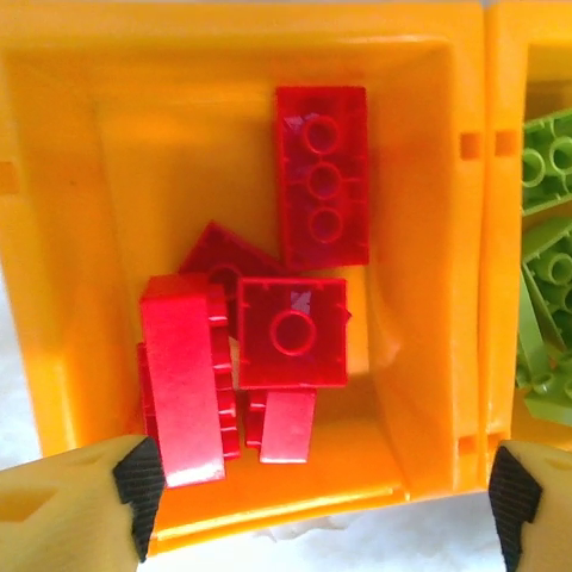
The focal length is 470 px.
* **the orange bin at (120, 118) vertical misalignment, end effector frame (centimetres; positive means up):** 5.4
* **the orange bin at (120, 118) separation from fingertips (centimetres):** 14.0
